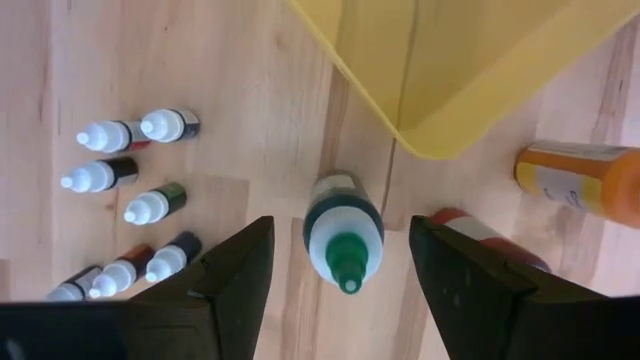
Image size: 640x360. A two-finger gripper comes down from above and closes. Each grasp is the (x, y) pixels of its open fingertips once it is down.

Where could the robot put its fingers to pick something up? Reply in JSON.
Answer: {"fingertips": [[82, 145], [139, 202]]}

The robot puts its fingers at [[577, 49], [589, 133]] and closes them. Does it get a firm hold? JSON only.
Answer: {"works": false, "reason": "slips"}

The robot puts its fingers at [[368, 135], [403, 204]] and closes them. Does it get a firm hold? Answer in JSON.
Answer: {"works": false, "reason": "off_balance"}

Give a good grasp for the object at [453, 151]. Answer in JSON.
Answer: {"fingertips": [[472, 86], [507, 140]]}

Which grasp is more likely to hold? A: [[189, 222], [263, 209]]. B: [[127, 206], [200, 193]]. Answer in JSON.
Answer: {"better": "B", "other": "misses"}

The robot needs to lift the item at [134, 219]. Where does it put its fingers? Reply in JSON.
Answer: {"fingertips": [[153, 178], [167, 224]]}

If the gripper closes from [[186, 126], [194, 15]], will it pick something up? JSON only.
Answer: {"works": false, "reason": "finger_hits_object"}

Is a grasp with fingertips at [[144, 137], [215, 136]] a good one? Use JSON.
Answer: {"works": true}

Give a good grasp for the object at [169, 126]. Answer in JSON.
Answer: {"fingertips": [[176, 177], [178, 71]]}

